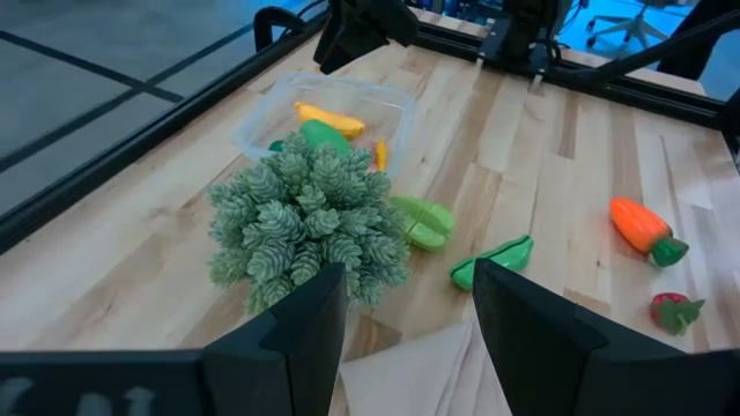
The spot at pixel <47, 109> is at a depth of 1826 mm.
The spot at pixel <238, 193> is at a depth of 261 mm.
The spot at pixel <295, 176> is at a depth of 252 mm.
